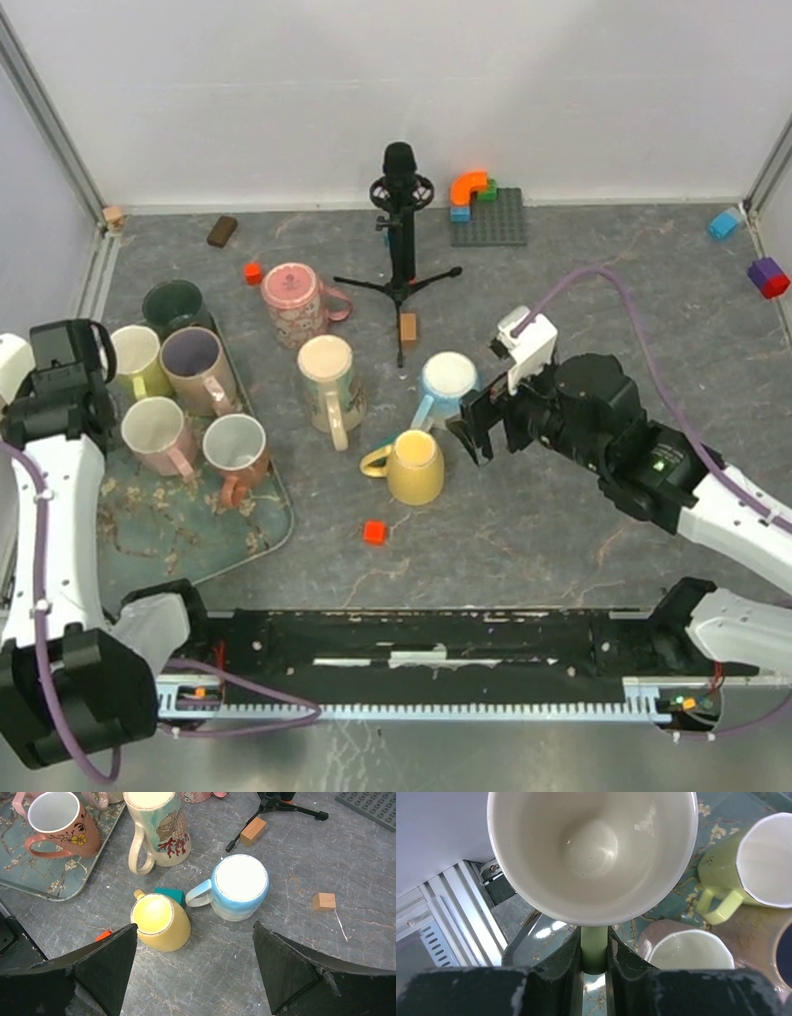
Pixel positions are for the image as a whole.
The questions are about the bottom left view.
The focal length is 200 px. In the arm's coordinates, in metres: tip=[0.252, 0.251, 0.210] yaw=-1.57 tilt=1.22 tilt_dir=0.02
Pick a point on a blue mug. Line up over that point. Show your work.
Blue mug: at (241, 885)
Where the gripper would land: (202, 953)
Gap right in the image ≈ 0.056 m
Gap up in the image ≈ 0.083 m
Image right, in the arm's axes = (cos(yaw), sin(yaw)) = (cos(-1.57), sin(-1.57)) = (0.001, -1.000)
Image up, in the arm's axes = (-sin(yaw), cos(yaw)) = (1.000, 0.001)
Move = gap right × image right + gap up × image up = 0.056 × (0.001, -1.000) + 0.083 × (1.000, 0.001) = (0.083, -0.056) m
New position = tip + move = (0.252, 0.251) + (0.083, -0.056) = (0.335, 0.195) m
Length of the move = √(0.083² + (-0.056)²) = 0.100 m
Lined up before moving (within 0.02 m)? 0.100 ≥ 0.02, so no
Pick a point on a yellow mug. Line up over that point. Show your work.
Yellow mug: at (160, 922)
Where the gripper would land: (202, 953)
Gap right in the image ≈ -0.050 m
Gap up in the image ≈ 0.029 m
Image right, in the arm's axes = (cos(yaw), sin(yaw)) = (cos(-1.57), sin(-1.57)) = (0.001, -1.000)
Image up, in the arm's axes = (-sin(yaw), cos(yaw)) = (1.000, 0.001)
Move = gap right × image right + gap up × image up = -0.050 × (0.001, -1.000) + 0.029 × (1.000, 0.001) = (0.029, 0.050) m
New position = tip + move = (0.252, 0.251) + (0.029, 0.050) = (0.281, 0.301) m
Length of the move = √(0.029² + 0.050²) = 0.058 m
Lined up before moving (within 0.02 m)? 0.058 ≥ 0.02, so no
